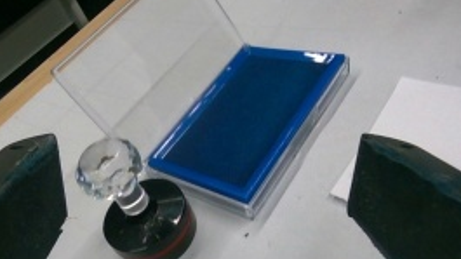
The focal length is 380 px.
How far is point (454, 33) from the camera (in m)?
0.26
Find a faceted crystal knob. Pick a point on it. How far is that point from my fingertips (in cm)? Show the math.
Where the fingertips would meet: at (204, 164), depth ≈ 10.8 cm
Faceted crystal knob: at (110, 164), depth ≈ 18.3 cm
Forward = object depth - fingertip depth = 18.3 - 10.8 = 7.5 cm
Right of the fingertips ≈ -4.2 cm
Down from the fingertips ≈ -0.4 cm
Straight-line distance = sqrt(forward^2 + right^2 + down^2) = sqrt(7.5^2 + (-4.2)^2 + (-0.4)^2) = 8.6 cm
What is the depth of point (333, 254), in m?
0.19
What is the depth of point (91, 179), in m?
0.18
